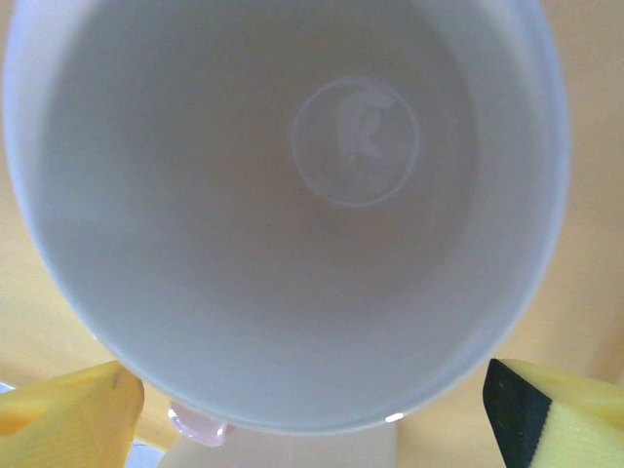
The picture puts pixel (x=427, y=114) at a depth of 4.9 in.
How much farther pixel (x=21, y=333) is than pixel (x=201, y=327) from the camera: 6.1 in.
The range from the camera to pixel (x=201, y=113) is 3.7 in.
